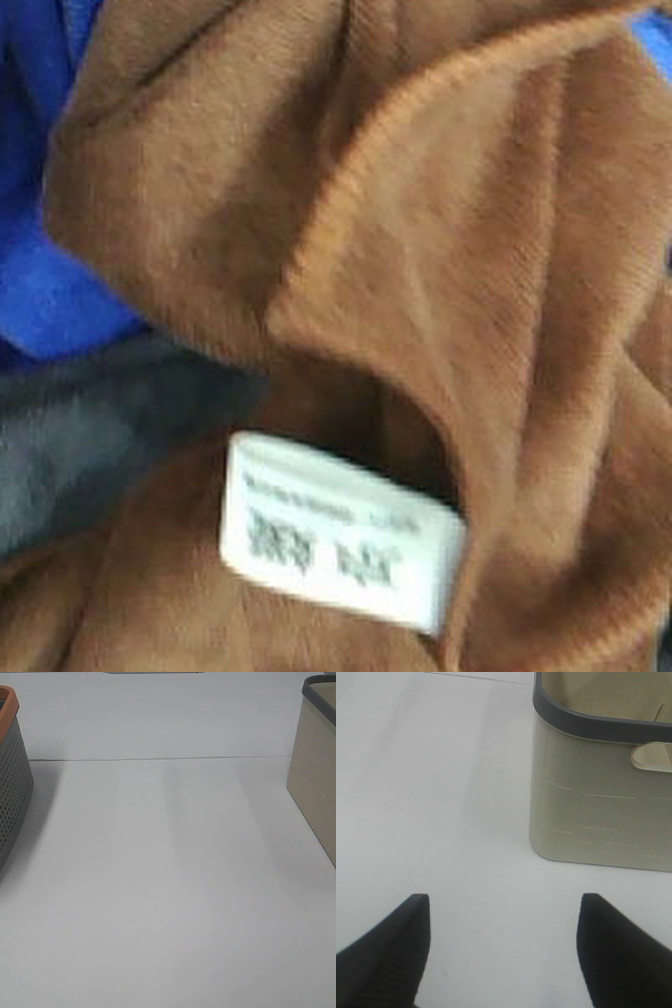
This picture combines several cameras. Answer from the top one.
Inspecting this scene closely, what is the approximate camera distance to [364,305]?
14.9 centimetres

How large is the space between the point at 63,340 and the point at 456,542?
8.6cm

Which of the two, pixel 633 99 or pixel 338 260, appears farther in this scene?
pixel 633 99

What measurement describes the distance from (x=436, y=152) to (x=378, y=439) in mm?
45

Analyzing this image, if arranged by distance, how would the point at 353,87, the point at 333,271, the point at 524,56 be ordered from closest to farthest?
the point at 333,271 → the point at 524,56 → the point at 353,87

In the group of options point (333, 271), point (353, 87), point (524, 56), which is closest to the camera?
point (333, 271)

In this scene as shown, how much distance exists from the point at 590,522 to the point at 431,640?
0.138 ft

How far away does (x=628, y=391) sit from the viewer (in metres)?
0.226

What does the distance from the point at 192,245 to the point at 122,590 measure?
5.6cm

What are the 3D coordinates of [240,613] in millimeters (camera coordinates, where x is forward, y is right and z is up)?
(204, -15, -44)

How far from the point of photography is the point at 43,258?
0.218 meters

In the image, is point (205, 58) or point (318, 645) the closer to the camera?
point (205, 58)

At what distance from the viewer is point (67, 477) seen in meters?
0.212

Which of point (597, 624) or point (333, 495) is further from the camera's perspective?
point (597, 624)

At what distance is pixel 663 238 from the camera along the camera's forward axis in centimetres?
21.9

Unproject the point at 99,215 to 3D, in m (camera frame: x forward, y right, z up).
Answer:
(0.193, -0.037, 0.019)

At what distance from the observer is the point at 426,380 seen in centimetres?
15.1

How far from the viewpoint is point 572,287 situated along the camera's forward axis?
208 mm

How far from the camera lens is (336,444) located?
199mm

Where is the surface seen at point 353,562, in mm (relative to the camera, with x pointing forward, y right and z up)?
(183, 2, -33)

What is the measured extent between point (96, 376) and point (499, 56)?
94mm

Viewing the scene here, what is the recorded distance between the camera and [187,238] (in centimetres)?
19.4

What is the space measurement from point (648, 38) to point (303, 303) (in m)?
0.162
